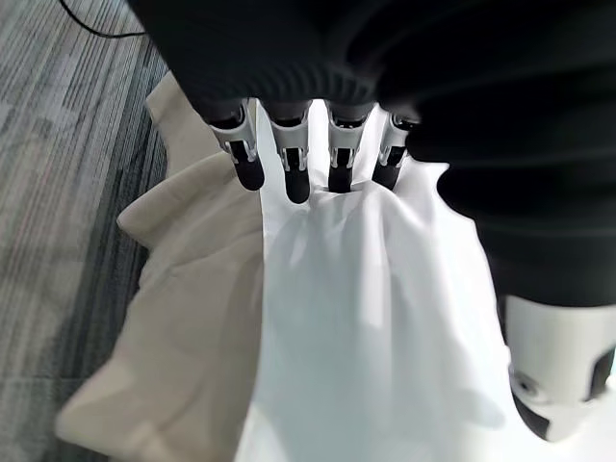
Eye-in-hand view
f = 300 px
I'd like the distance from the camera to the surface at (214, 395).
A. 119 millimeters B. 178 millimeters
B
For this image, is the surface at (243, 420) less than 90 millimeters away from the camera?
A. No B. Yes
A
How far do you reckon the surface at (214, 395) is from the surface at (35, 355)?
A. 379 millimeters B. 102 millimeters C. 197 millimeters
A
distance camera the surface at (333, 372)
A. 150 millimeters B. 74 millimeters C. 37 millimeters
A
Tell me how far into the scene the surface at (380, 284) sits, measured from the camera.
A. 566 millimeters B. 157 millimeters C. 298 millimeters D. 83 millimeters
B
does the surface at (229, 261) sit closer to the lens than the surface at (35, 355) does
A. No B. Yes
B
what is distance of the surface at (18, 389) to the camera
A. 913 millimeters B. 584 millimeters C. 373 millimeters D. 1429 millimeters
C
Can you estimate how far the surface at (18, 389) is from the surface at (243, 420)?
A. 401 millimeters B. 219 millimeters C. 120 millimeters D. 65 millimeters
A
